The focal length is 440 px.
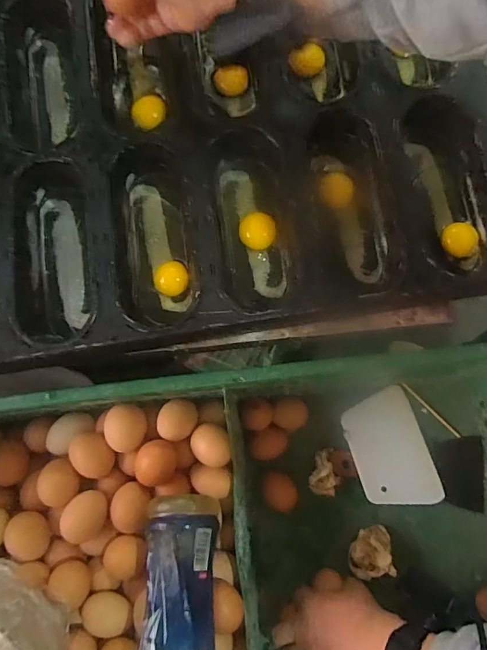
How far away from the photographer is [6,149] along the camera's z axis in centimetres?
44.5

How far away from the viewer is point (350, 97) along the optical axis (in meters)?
0.441

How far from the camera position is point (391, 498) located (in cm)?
51.2

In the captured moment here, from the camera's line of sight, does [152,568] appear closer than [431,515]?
Yes

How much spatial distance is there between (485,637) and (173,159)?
1.616 ft

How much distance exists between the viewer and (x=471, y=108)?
1.367ft

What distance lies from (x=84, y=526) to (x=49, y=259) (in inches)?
10.88

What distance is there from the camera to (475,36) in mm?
276

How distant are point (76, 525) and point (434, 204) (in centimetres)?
48.5

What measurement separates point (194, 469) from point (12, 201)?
0.324 meters

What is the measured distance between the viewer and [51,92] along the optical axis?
51.3 centimetres

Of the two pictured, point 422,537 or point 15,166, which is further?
point 422,537

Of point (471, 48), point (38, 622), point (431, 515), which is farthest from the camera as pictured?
point (431, 515)

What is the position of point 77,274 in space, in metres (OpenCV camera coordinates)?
(-0.167, -0.049, 0.462)

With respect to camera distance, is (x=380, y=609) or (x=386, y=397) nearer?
(x=380, y=609)

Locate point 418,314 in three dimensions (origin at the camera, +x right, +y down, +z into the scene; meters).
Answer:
(0.174, -0.008, 0.424)

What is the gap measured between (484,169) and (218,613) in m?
0.494

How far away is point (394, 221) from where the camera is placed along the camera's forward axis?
0.400 metres

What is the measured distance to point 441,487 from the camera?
1.705 ft

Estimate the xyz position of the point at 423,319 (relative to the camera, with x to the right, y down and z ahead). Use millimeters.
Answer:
(178, -3, 422)

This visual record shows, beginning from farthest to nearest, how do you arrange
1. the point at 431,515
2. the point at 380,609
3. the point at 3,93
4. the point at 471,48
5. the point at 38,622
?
the point at 431,515 > the point at 3,93 > the point at 380,609 > the point at 38,622 > the point at 471,48

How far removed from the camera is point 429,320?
1.381 feet

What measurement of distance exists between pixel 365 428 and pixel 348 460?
4.6cm
